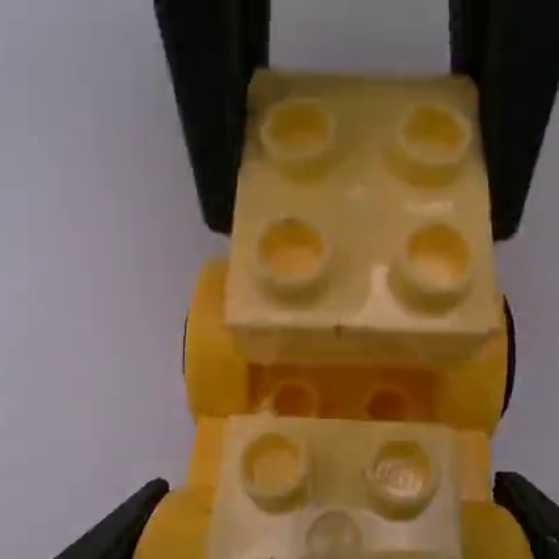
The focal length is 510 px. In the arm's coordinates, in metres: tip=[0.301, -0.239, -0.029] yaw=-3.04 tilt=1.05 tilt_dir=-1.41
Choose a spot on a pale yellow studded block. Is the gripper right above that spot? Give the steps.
Pale yellow studded block: pixel (341, 458)
Where the gripper would land: (334, 504)
Error right in the picture ≈ 0.005 m
Error up in the picture ≈ -0.003 m
Picture right, in the arm's axes = (cos(yaw), sin(yaw)) = (cos(-3.04), sin(-3.04)) = (-0.995, -0.101)
Picture up, in the arm's axes = (-sin(yaw), cos(yaw)) = (0.101, -0.995)
Move = error right · picture right + error up · picture up = 0.005 · (-0.995, -0.101) + (-0.003) · (0.101, -0.995) = (-0.005, 0.002) m
New position = tip + move = (0.301, -0.239) + (-0.005, 0.002) = (0.296, -0.237) m
Length of the move = √((-0.005)² + 0.002²) = 0.005 m
Lined up (within 0.02 m)? 0.005 < 0.02, so yes
